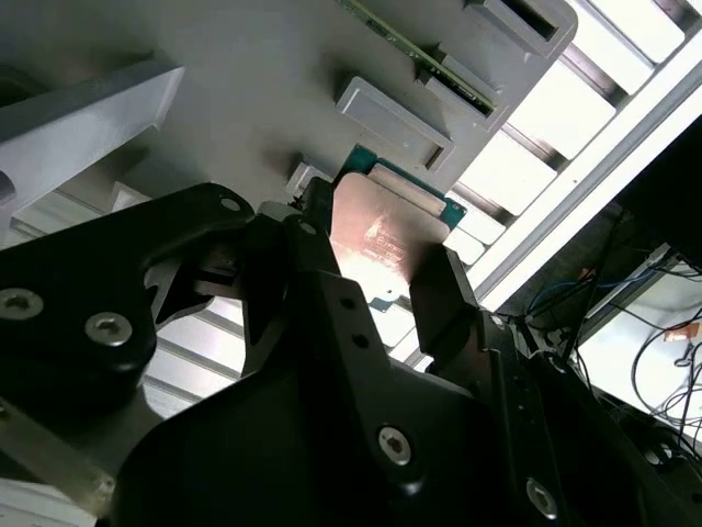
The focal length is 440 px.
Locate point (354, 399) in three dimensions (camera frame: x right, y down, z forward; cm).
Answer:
(0.1, 2.1, 6.5)

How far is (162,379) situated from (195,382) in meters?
0.02

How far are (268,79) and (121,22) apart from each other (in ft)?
0.22

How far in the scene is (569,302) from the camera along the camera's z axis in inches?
49.14

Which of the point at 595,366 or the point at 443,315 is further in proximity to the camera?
the point at 595,366

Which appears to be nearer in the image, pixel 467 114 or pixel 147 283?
pixel 147 283

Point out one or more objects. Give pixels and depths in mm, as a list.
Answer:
- green memory strip (429, 65): 181 mm

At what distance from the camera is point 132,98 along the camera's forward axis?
0.540 ft

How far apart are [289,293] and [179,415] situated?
0.03 meters

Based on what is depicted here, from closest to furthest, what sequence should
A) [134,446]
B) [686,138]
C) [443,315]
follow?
[134,446] < [443,315] < [686,138]

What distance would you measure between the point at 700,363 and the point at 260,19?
157.5 cm

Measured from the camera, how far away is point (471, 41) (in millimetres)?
191

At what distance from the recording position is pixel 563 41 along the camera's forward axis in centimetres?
18.7

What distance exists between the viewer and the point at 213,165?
0.733 ft

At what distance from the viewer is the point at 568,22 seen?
16.9 centimetres

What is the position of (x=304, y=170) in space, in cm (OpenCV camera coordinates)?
(-2.2, -4.4, 21.4)

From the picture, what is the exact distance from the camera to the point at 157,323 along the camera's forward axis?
0.315ft

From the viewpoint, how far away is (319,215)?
123 millimetres
